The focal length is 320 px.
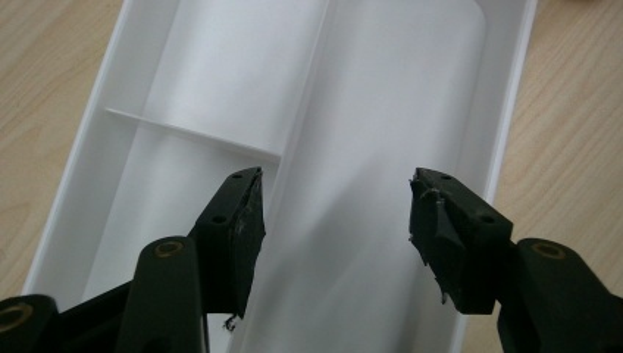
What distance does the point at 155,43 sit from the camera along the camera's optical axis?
6.02 inches

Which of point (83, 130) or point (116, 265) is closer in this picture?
point (83, 130)

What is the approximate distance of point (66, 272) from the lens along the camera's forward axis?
134 mm

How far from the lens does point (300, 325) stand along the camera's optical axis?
0.468 feet

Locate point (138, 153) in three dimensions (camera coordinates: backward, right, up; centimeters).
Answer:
(-15.2, -8.3, 1.1)

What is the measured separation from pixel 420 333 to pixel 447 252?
0.078m

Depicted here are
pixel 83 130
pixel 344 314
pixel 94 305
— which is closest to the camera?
pixel 94 305

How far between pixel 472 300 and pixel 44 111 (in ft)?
0.647

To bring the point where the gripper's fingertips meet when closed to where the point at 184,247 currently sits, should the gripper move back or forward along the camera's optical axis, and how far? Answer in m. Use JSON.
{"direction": "back", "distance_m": 0.044}

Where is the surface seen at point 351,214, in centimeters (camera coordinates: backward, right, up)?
(-14.7, 1.8, -1.7)

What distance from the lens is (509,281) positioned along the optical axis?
0.069 m

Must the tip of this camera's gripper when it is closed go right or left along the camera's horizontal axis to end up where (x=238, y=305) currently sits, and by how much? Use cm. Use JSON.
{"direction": "left", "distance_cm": 2.7}

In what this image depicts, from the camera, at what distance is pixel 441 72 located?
0.153 metres

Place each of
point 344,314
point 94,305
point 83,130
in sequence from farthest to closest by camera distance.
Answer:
point 344,314, point 83,130, point 94,305

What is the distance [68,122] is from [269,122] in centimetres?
9.9

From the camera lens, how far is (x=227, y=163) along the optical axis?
0.495ft

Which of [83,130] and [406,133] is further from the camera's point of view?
[406,133]

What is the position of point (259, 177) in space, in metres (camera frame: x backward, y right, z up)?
(-0.098, -0.016, 0.000)

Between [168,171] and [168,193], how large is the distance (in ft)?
0.034

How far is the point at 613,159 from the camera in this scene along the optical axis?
14.7 centimetres

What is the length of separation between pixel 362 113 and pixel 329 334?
102 millimetres

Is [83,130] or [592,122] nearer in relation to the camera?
[83,130]

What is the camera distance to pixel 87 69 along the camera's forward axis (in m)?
0.157

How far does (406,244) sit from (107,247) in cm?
13.8

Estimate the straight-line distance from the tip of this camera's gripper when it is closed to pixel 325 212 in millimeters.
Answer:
35

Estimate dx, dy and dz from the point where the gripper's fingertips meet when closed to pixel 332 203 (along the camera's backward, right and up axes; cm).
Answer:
(-3.4, 0.0, -0.5)

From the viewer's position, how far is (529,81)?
0.152m
